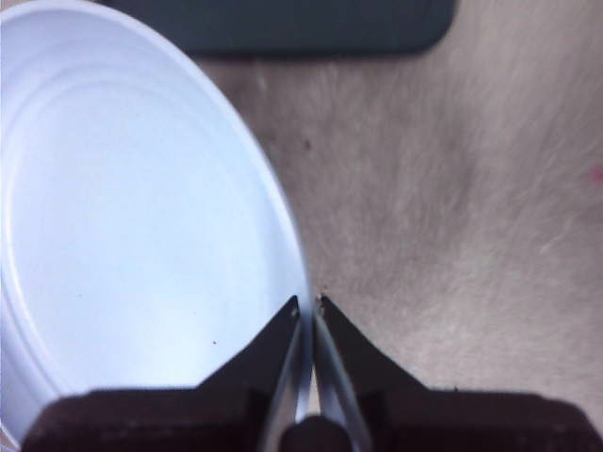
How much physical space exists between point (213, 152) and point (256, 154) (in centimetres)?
3.5

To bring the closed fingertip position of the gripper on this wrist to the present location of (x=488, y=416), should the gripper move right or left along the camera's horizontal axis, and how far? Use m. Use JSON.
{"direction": "right", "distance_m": 0.022}

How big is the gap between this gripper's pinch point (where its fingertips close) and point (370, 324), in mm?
137

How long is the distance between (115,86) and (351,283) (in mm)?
164

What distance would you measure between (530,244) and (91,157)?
218mm

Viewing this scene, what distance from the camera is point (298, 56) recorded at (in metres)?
0.281

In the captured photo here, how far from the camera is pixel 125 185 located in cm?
17.1

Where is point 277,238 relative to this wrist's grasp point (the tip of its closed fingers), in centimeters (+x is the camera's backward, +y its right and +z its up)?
(-2.5, -1.2, 2.5)

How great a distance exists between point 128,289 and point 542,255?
206 mm

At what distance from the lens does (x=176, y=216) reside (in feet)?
0.545

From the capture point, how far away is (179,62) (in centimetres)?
13.8

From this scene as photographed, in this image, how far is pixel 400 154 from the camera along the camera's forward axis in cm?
25.6

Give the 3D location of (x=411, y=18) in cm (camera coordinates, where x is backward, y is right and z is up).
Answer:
(-25.5, 6.1, 12.3)

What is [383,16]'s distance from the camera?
0.854 feet

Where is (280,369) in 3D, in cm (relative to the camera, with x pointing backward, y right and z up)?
(-8.7, -0.6, -3.0)

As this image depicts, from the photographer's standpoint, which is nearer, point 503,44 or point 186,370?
point 186,370

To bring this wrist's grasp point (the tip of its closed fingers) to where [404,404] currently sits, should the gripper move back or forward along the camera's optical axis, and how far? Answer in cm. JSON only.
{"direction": "back", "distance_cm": 6.7}

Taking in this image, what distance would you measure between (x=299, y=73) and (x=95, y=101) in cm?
14.8

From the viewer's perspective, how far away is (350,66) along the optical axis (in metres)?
0.270

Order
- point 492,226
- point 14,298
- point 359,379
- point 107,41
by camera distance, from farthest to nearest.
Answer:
point 492,226, point 14,298, point 107,41, point 359,379

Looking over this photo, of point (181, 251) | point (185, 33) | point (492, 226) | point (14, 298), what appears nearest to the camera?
point (181, 251)

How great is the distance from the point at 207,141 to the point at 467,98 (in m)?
0.165

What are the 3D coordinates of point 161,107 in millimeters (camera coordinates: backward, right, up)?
(-155, -53, 42)

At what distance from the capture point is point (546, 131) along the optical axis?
0.232 metres

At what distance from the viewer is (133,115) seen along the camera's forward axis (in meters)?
0.161

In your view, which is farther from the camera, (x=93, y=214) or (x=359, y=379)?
(x=93, y=214)

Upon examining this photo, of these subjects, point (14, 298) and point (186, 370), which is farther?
point (14, 298)
